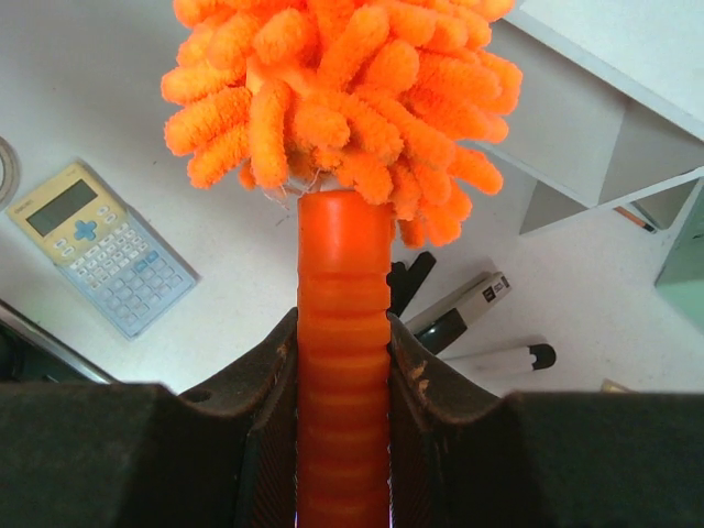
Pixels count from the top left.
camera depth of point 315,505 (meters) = 0.104
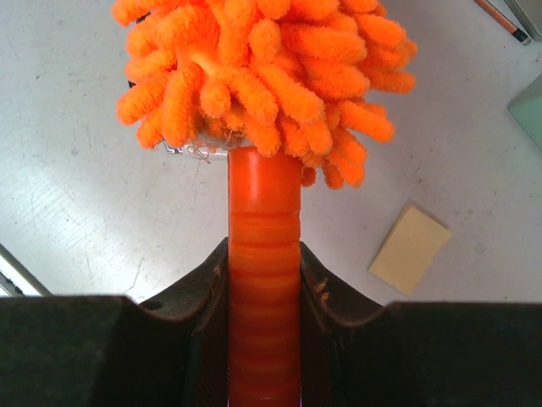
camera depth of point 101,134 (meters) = 0.304
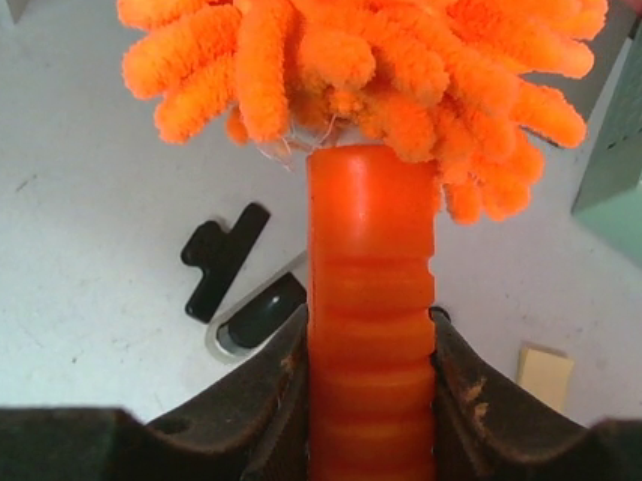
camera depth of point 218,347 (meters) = 0.454
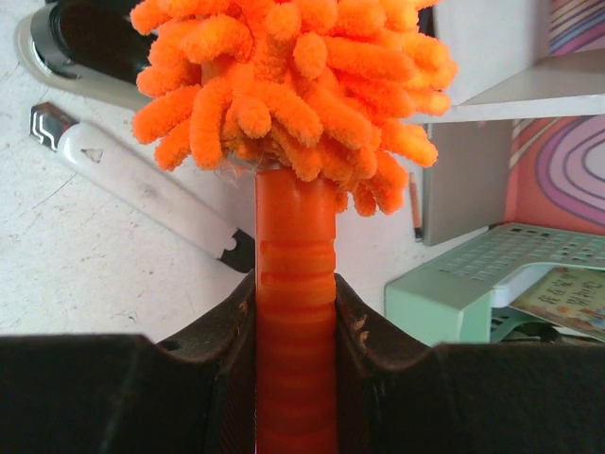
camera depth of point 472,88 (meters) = 0.244
